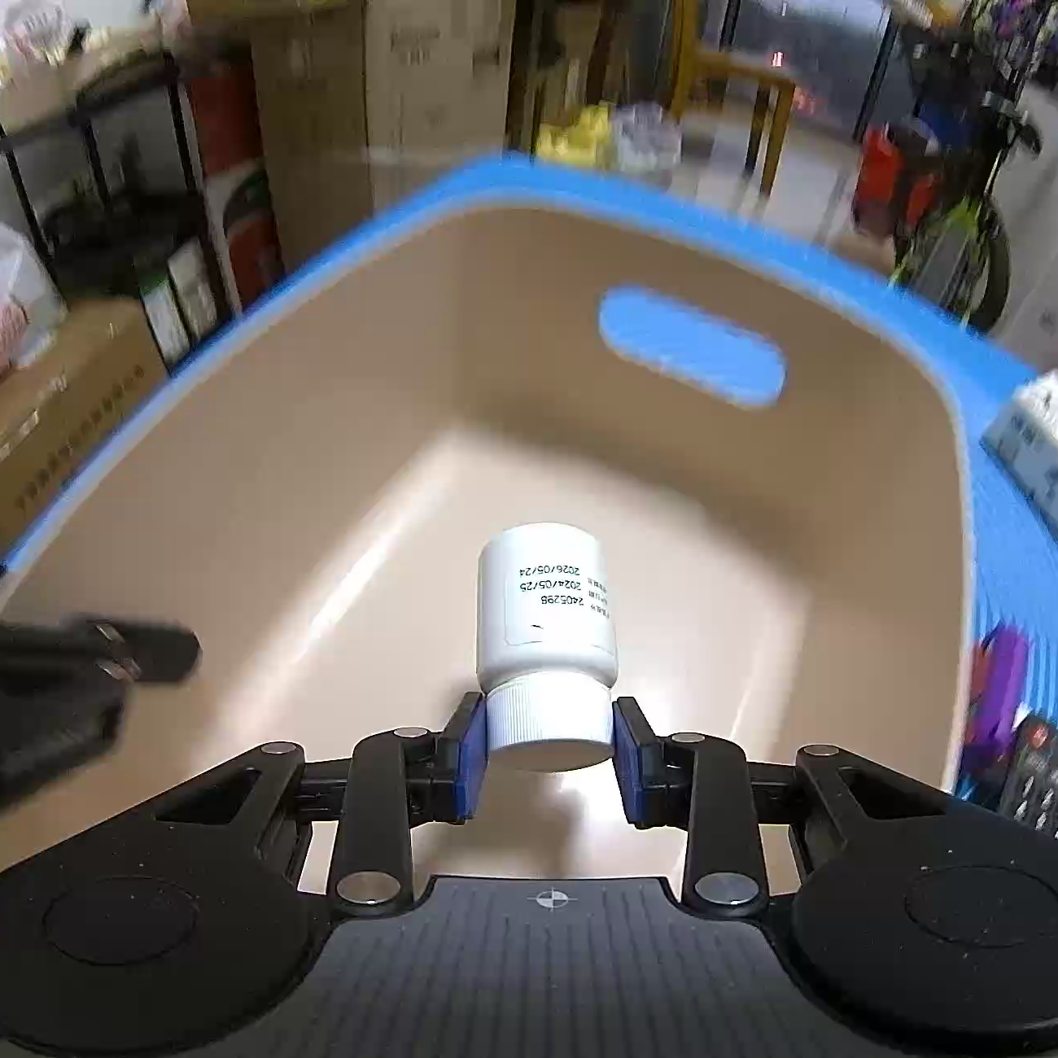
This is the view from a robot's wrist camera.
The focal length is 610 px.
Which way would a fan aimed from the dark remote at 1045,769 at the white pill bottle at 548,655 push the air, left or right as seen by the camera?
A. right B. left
B
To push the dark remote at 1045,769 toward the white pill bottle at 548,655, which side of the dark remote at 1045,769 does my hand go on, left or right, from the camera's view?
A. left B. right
B
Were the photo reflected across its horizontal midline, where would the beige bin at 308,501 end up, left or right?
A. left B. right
A
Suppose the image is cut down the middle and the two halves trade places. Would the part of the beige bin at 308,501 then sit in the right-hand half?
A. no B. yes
B
